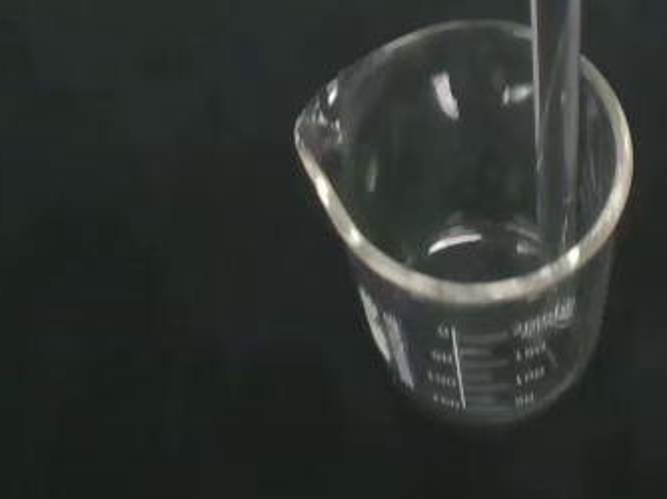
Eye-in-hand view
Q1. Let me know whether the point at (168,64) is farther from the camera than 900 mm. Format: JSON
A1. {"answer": false}

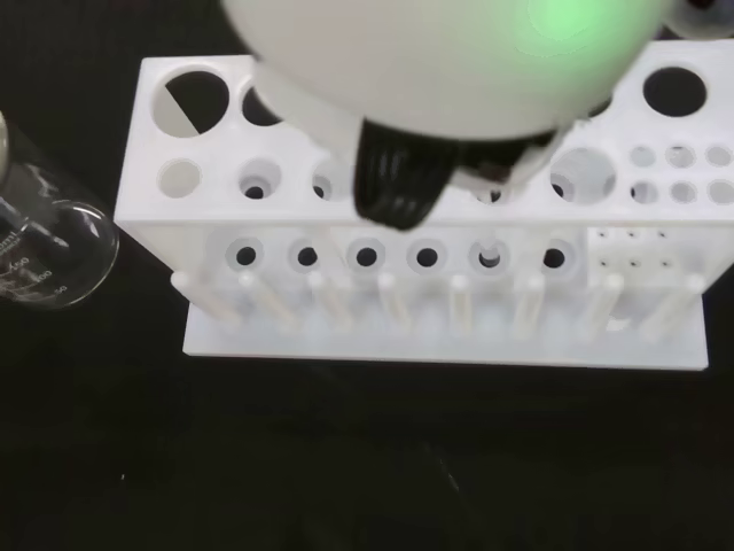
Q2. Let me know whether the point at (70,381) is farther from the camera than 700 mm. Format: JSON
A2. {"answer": false}

